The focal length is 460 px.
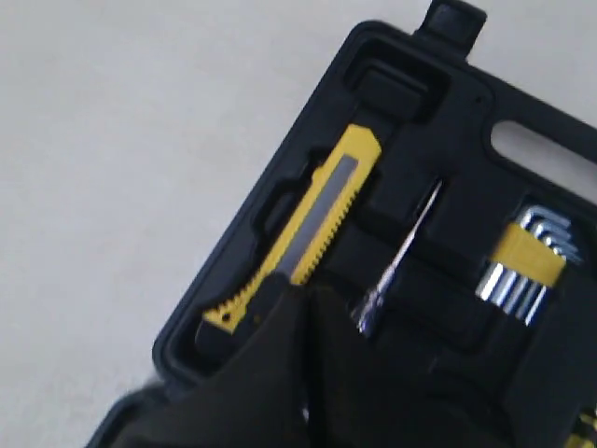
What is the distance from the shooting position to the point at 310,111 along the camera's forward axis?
0.778 feet

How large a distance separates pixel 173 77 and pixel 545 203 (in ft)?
0.70

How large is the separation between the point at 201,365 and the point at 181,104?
5.63 inches

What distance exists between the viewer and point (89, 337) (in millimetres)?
243

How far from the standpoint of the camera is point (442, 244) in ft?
0.74

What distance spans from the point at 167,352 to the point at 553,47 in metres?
0.27

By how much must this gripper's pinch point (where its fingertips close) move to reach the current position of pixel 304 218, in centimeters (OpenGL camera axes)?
(0.2, 2.7, -10.8)

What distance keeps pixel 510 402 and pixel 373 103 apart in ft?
0.53

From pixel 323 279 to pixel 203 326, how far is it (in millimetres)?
63

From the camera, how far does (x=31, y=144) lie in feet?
0.86

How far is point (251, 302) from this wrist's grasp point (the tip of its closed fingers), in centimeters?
11.0

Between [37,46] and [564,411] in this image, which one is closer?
[564,411]

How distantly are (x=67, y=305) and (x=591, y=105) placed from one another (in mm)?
312

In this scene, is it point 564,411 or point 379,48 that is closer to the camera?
point 564,411

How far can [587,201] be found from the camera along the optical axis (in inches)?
9.32

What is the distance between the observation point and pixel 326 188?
23.0 cm

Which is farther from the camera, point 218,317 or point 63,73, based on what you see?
point 63,73

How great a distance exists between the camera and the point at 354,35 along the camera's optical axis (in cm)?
25.3

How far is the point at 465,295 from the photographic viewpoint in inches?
9.14

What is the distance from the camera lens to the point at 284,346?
8.5 centimetres

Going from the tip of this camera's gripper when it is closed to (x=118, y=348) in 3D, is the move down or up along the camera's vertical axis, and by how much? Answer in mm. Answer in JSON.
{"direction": "down", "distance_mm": 41}

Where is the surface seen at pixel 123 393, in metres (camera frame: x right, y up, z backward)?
(-0.090, -0.097, -0.239)

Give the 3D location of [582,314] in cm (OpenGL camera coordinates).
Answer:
(13.7, -5.2, -22.4)

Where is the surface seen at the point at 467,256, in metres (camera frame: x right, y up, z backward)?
(0.083, -0.025, -0.226)

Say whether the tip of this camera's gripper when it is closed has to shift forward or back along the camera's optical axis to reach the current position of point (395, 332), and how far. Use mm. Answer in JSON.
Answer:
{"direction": "forward", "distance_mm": 103}
